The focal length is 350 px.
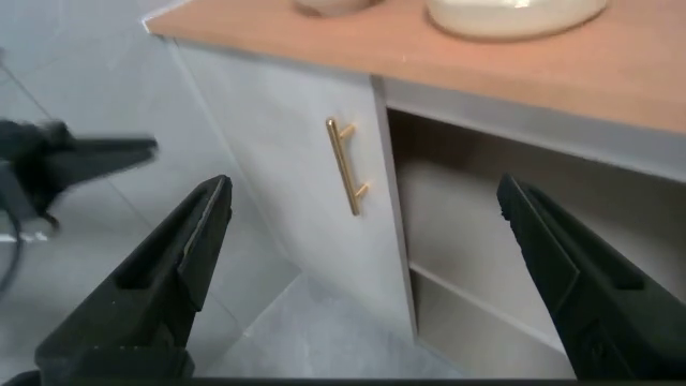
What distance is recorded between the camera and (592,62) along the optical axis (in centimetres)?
21.8

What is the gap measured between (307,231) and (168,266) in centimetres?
65.7

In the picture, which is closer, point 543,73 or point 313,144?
point 543,73

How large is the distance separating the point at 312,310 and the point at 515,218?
937mm

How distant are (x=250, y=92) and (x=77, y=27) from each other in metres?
0.26

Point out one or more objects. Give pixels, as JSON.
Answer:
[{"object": "bowl", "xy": [332, 5]}, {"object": "dish", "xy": [515, 13]}]

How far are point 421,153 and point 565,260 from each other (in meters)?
0.68

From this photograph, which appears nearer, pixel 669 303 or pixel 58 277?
pixel 669 303

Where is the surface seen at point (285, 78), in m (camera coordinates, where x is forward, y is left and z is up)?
(0.414, 0.067, 0.135)

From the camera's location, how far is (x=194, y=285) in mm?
85

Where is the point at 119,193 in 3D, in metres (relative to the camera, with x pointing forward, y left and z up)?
(0.614, 0.395, -0.001)

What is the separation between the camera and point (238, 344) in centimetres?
96.1

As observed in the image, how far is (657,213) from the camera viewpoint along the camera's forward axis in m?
0.53

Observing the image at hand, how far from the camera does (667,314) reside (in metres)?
0.07

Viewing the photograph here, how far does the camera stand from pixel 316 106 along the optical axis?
409mm

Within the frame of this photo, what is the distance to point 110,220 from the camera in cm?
62.0

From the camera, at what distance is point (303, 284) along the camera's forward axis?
1.04 m

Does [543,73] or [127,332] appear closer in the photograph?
[127,332]
